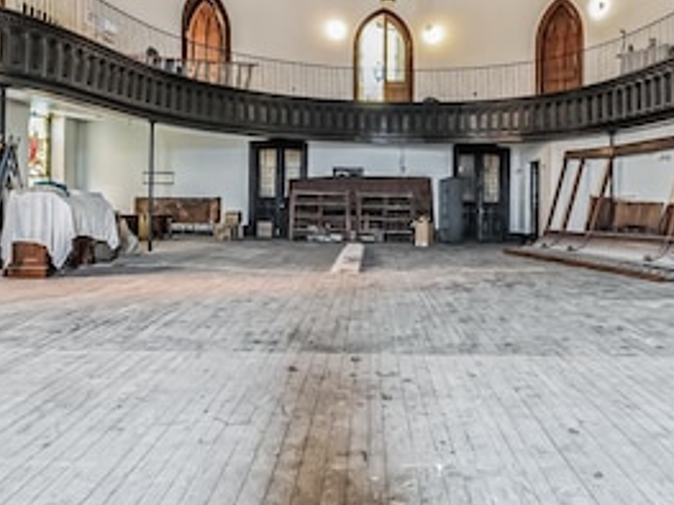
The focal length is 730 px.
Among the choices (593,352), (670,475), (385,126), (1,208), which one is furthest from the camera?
(385,126)

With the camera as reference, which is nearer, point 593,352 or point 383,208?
point 593,352

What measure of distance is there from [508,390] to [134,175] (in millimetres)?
15733

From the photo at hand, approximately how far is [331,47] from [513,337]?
14097mm

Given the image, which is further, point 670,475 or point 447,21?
point 447,21

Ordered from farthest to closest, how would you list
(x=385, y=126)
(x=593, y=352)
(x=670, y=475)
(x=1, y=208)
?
1. (x=385, y=126)
2. (x=1, y=208)
3. (x=593, y=352)
4. (x=670, y=475)

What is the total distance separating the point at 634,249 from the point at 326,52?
997cm

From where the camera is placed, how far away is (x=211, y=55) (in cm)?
1682

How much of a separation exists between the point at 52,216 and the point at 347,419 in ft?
23.6

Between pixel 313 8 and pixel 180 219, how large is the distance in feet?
20.3

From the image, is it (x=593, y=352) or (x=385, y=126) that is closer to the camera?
(x=593, y=352)

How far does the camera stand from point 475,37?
57.9 feet

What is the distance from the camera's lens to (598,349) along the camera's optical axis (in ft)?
15.4

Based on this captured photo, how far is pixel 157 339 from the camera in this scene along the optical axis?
5089 millimetres

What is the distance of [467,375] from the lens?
404 centimetres

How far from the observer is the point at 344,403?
11.4 feet

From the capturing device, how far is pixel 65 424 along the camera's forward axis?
320 centimetres

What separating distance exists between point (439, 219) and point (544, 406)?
15188 millimetres

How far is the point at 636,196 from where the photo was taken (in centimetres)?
1381

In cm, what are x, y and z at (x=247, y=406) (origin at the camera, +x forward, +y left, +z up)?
(343, 39, -68)

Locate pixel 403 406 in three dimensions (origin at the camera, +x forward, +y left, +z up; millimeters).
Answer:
(3427, -319, -692)

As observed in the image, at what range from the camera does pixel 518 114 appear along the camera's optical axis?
15.7 metres

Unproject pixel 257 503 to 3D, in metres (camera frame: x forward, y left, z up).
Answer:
(2.35, 0.23, -0.75)
